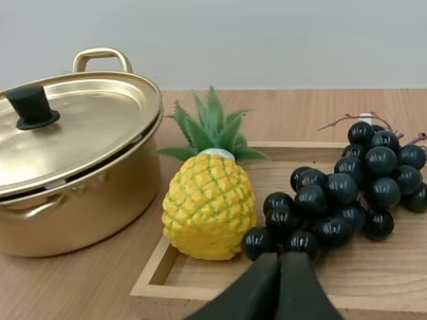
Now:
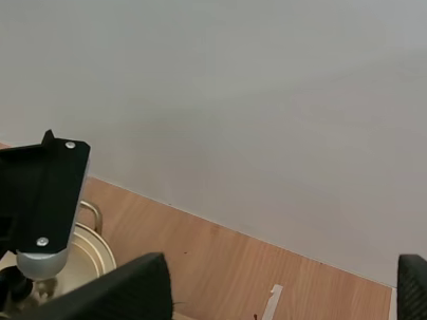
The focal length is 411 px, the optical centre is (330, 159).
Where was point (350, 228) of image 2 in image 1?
[425, 9]
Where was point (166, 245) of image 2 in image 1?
hidden
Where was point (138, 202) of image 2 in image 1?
[178, 94]
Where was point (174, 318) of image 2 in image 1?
[249, 145]
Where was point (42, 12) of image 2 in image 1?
out of view
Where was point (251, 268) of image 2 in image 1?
[326, 109]
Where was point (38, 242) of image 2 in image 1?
out of view
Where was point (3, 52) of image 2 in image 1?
out of view
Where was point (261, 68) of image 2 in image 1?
out of view
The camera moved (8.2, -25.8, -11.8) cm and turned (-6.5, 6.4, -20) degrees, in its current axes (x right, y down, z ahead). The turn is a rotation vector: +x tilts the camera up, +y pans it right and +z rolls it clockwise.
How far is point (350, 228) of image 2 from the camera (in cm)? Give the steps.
Match in image 1: (425, 9)
Lens distortion: small
Corrected for the turn = (425, 9) rotated by (6.5, -6.4, 20) degrees = (436, -5)
Shift in y = -5 - 228 = -233 px
Pixels from centre = -5 - 159 = -164 px
Depth = (focal length * move down - pixels from centre * move ahead) / shift = (411 * (-25.8) - (-164) * (-11.8)) / (-233) = (-10603.8 - 1935.2) / (-233) = -12539 / (-233) = 53.8 cm
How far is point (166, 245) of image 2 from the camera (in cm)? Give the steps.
Match in image 1: hidden, so can't triangulate
Estimated depth ≈ 54.0 cm
